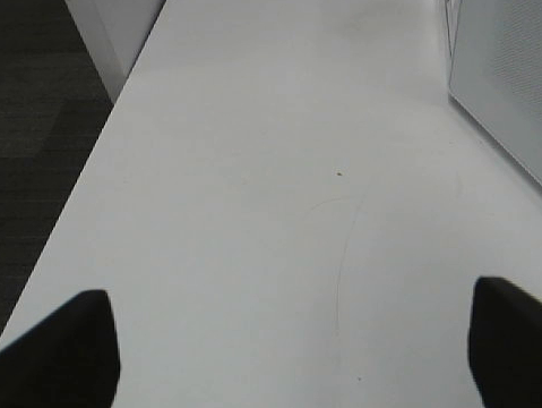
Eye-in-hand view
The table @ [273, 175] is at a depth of 20.2 inches.
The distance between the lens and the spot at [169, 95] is 24.1 inches.
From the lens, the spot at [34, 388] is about 3.5 inches away.
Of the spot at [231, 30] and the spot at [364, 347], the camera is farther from the spot at [231, 30].
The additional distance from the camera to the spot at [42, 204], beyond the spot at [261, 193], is 44.2 inches.
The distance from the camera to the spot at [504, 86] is 17.3 inches.
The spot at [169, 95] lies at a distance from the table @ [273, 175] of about 6.9 inches.
